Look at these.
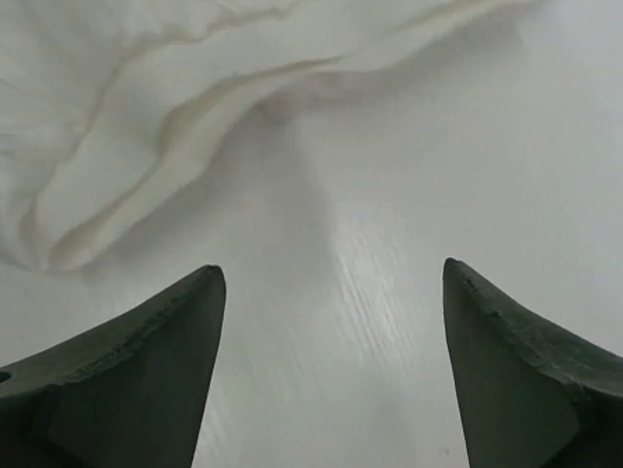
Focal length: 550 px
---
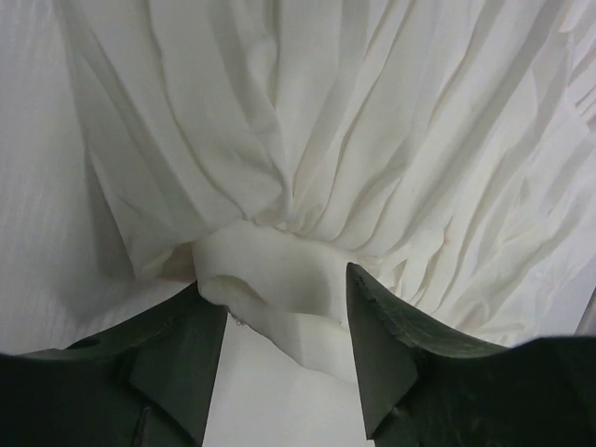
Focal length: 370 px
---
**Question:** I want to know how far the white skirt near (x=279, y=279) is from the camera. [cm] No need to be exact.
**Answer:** 14

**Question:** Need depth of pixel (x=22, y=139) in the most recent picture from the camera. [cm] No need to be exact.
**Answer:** 11

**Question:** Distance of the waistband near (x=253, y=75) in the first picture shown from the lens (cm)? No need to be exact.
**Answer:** 27

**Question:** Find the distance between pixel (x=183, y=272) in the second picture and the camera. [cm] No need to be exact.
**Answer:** 14

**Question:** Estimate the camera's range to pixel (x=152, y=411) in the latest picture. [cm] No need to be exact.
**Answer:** 7

